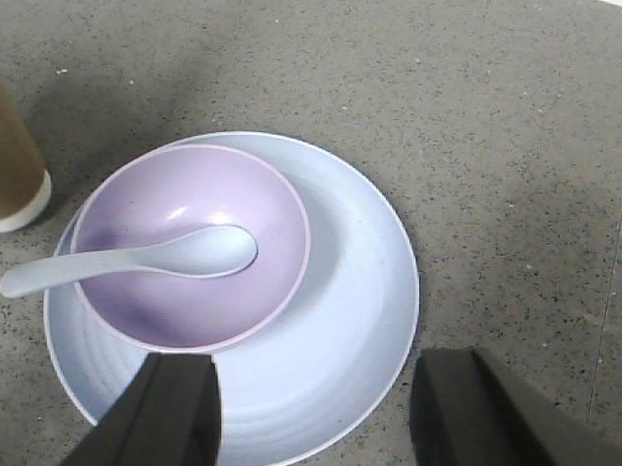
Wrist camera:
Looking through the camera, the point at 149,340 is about 32.6 centimeters away.
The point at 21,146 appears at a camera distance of 34.6 centimeters.
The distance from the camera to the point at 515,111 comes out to 48.6 centimeters.
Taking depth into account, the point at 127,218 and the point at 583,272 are 30.3 centimeters apart.
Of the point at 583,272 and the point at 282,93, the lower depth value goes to the point at 583,272.
